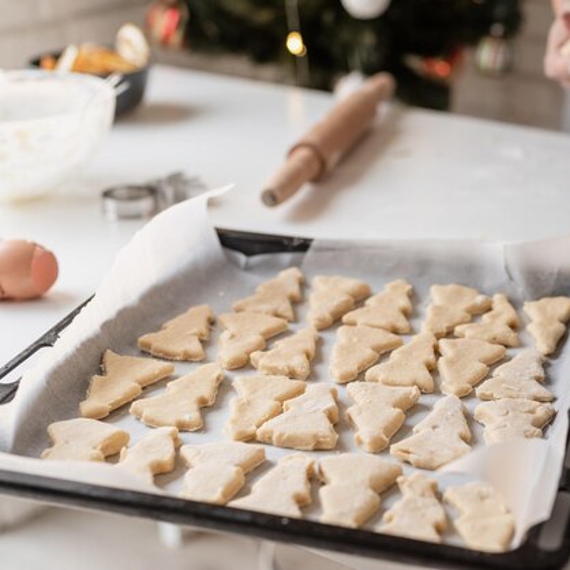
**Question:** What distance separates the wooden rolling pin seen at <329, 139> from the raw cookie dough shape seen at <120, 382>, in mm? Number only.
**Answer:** 547

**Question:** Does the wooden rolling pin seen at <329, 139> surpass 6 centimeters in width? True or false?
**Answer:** false

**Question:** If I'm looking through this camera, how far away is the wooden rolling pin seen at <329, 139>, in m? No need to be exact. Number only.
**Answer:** 1.73

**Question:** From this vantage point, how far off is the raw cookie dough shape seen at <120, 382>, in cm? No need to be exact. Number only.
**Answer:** 125

